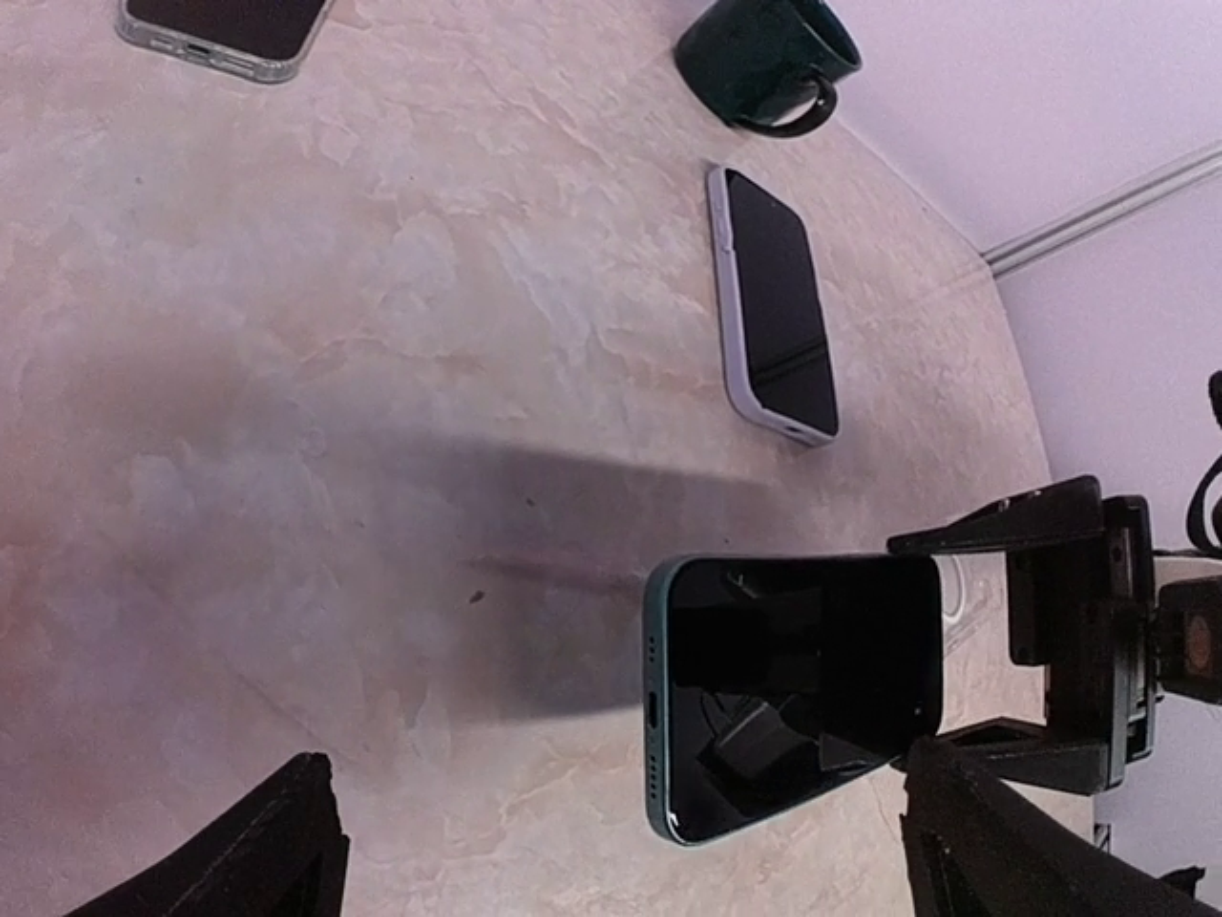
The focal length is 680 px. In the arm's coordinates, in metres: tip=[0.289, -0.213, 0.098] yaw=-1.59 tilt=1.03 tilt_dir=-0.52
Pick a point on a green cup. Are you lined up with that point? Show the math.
Green cup: at (757, 58)
Where the gripper would land if it went straight down: (402, 761)
Offset right in the picture ≈ 0.138 m
Offset up in the picture ≈ 0.348 m
Picture right, in the arm's axes = (cos(yaw), sin(yaw)) = (cos(-1.59), sin(-1.59)) = (-0.019, -1.000)
Picture up, in the arm's axes = (-sin(yaw), cos(yaw)) = (1.000, -0.019)
Move = offset right × picture right + offset up × picture up = 0.138 × (-0.019, -1.000) + 0.348 × (1.000, -0.019) = (0.345, -0.145) m
Goal = tip + move = (0.289, -0.213) + (0.345, -0.145) = (0.634, -0.358) m
Length of the move = √(0.345² + (-0.145)²) = 0.374 m
Lined up (within 0.02 m)? 0.374 ≥ 0.02, so no
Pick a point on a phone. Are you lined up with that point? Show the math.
Phone: at (774, 335)
Where the gripper would land if it went straight down: (402, 761)
Offset right in the picture ≈ 0.159 m
Offset up in the picture ≈ 0.182 m
Picture right, in the arm's axes = (cos(yaw), sin(yaw)) = (cos(-1.59), sin(-1.59)) = (-0.019, -1.000)
Picture up, in the arm's axes = (-sin(yaw), cos(yaw)) = (1.000, -0.019)
Move = offset right × picture right + offset up × picture up = 0.159 × (-0.019, -1.000) + 0.182 × (1.000, -0.019) = (0.179, -0.162) m
Goal = tip + move = (0.289, -0.213) + (0.179, -0.162) = (0.468, -0.375) m
Length of the move = √(0.179² + (-0.162)²) = 0.241 m
Lined up (within 0.02 m)? 0.241 ≥ 0.02, so no
